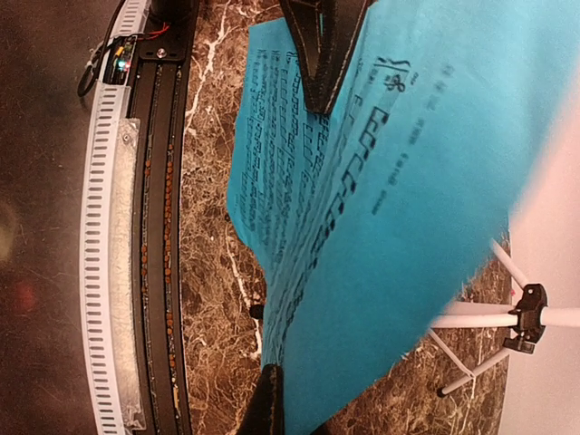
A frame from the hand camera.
Q: Need the closer of the spot at pixel (47, 49) and the spot at pixel (421, 401) to the camera.
A: That's the spot at pixel (47, 49).
Q: Please report the distance between the lens and the spot at pixel (157, 389).
A: The depth is 32.8 cm.
Q: Give me the direct distance from the spot at pixel (107, 130) to the spot at pixel (47, 49).
A: They're about 19.1 cm apart.
Q: Please report the distance between the lens and the spot at pixel (107, 130).
A: 35.1 cm or so.
Q: What's the camera depth reading for the spot at pixel (130, 322)?
A: About 33.1 cm from the camera.
